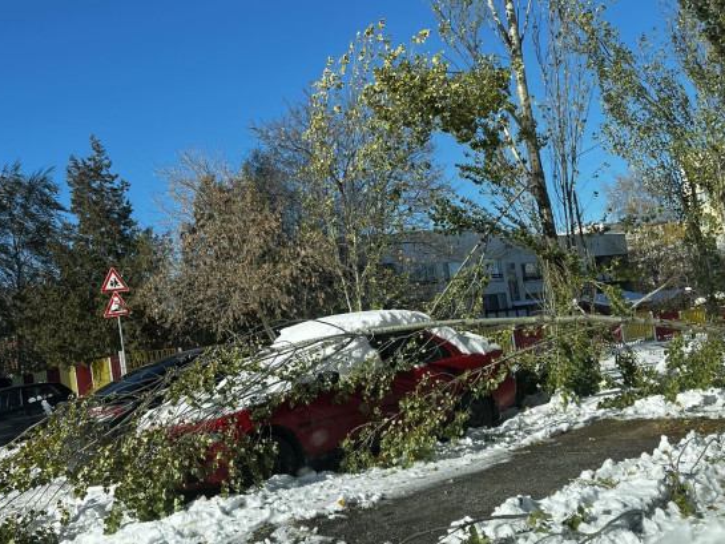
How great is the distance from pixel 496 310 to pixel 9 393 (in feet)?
127

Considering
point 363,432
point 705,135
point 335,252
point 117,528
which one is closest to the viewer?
point 117,528

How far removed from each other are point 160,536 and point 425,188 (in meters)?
15.7

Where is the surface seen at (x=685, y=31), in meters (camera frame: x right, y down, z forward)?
(6.18, -4.60, 14.77)

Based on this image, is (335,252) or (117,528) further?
(335,252)

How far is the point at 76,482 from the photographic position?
6.13 metres

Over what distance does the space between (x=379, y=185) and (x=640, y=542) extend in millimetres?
11400

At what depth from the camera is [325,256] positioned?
16538 millimetres

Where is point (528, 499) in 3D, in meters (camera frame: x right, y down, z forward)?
(1.11, 1.53, 5.17)

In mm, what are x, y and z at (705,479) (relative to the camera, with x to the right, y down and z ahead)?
(2429, 1469, 5470)

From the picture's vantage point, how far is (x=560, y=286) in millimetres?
10654

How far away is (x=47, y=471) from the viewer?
6112 mm

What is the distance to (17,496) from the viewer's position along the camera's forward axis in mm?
6233

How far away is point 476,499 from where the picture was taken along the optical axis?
6000 mm

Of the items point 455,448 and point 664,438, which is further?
point 455,448

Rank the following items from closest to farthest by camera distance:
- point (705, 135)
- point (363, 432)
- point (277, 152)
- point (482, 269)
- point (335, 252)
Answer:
point (363, 432) < point (482, 269) < point (705, 135) < point (335, 252) < point (277, 152)

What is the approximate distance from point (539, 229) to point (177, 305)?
12380 mm

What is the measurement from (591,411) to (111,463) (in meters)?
5.99

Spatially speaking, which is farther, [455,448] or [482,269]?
[482,269]

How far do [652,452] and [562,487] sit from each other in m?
1.42

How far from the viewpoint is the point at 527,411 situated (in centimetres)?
1004

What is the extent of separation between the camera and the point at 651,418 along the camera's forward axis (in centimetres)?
873

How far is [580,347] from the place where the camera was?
1038cm
